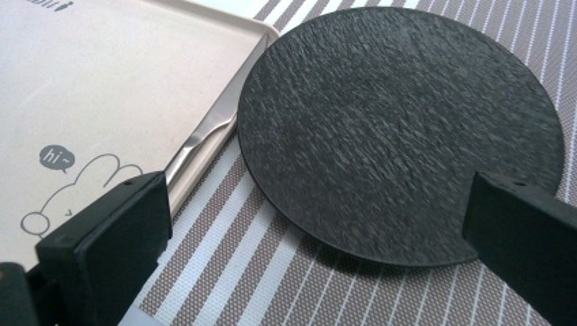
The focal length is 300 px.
how much farther the metal knife seen at (217, 114) is than the grey-and-white striped mat seen at (272, 270): 2.1 inches.
distance from the beige tray seen at (102, 82) to the surface at (385, 139): 9.5 inches.
the round black textured plate seen at (400, 128) depth: 8.1 inches.
camera range to the surface at (46, 127): 9.3 inches.
the surface at (165, 72) observed depth: 10.1 inches.
farthest of the surface at (301, 304) and the beige tray seen at (102, 82): The beige tray seen at (102, 82).
the surface at (464, 284) depth estimate: 6.5 inches.
